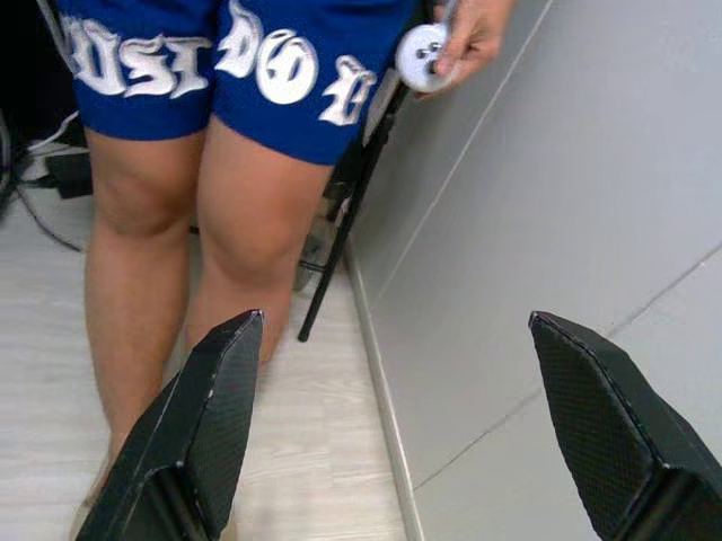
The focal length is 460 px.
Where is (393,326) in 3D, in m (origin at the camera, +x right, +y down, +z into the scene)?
(0.060, 0.117, 0.885)

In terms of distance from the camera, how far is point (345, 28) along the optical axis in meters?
0.355

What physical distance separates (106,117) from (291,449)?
65.5cm

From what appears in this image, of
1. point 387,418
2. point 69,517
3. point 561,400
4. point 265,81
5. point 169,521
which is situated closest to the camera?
point 169,521

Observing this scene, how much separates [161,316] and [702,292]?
1.907 ft

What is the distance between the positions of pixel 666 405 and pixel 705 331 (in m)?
0.378

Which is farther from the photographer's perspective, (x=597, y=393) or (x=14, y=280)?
(x=14, y=280)

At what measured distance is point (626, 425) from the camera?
0.073 meters

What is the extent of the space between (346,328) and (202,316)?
59.3 cm

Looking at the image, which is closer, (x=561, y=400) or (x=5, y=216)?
(x=561, y=400)

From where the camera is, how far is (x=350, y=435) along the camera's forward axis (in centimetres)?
90.8

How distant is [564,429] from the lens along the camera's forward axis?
3.73 inches

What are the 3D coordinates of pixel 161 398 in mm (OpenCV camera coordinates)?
(-35, 23, 79)

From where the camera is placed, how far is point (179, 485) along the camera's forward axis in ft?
0.218

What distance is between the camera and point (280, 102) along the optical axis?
0.373m

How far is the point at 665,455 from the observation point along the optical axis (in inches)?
2.63

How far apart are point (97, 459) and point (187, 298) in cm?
32.7

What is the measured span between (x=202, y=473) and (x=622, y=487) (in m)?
0.067

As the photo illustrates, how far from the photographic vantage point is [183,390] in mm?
78

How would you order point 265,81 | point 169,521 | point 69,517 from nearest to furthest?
point 169,521 → point 265,81 → point 69,517

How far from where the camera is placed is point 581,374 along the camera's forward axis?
8.6cm

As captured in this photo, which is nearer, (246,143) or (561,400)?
(561,400)

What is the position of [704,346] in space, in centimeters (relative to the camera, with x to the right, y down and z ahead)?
(28.0, 6.6, 37.3)
